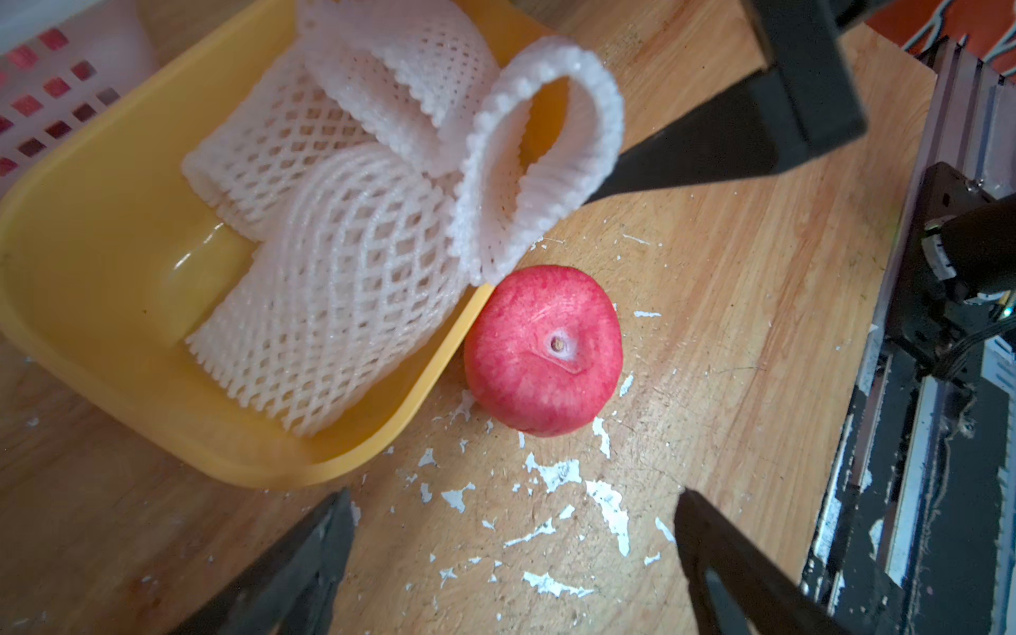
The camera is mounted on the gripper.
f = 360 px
| breadth of the bare apple at (x=545, y=355) | 0.06 m |
| straight-line distance the bare apple at (x=545, y=355) to the yellow plastic tray at (x=121, y=261) | 0.20 m |
| which farther the white basket at (x=97, y=71) or the yellow plastic tray at (x=121, y=261) | the yellow plastic tray |
| depth of the bare apple at (x=545, y=355) | 0.15 m |
